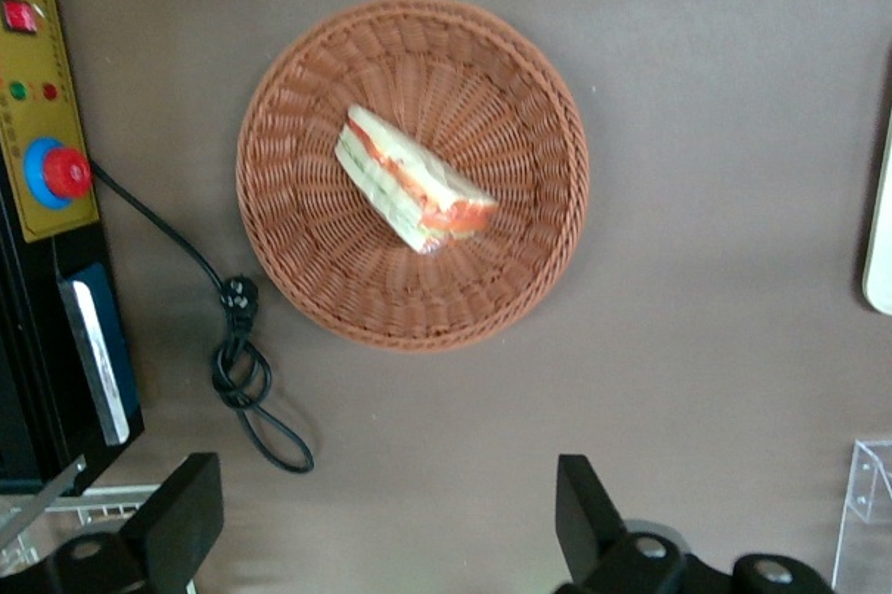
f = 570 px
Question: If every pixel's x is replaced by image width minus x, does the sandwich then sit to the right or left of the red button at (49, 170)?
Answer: left

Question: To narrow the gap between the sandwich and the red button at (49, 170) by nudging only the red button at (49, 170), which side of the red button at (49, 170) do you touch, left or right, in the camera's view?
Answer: left

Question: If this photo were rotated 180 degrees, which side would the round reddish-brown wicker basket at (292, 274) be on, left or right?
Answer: right

